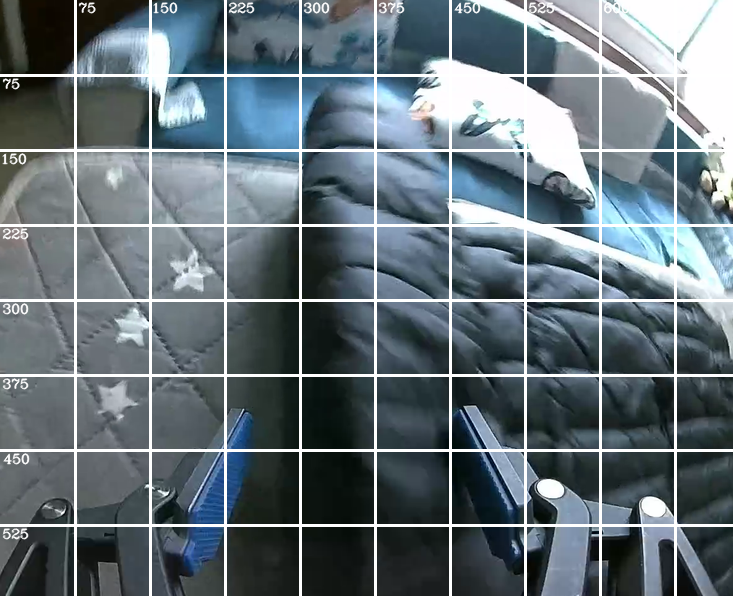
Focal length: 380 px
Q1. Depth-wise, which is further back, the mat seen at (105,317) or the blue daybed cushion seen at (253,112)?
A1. The blue daybed cushion

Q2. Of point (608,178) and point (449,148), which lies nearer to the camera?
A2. Point (449,148)

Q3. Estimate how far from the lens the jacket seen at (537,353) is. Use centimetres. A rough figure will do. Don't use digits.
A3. Twenty-two centimetres

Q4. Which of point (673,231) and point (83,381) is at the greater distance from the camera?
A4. Point (673,231)

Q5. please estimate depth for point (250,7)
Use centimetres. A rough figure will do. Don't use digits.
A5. Ninety centimetres

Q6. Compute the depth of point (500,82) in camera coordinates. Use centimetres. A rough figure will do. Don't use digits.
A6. One hundred eight centimetres

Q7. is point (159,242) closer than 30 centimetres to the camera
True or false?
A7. True

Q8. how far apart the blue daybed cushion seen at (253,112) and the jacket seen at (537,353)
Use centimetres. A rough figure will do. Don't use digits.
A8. Eighty-five centimetres

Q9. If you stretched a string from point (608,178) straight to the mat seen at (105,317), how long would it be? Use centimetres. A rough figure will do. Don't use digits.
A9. One hundred sixty-seven centimetres

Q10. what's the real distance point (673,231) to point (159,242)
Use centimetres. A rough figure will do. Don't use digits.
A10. One hundred eighty-five centimetres

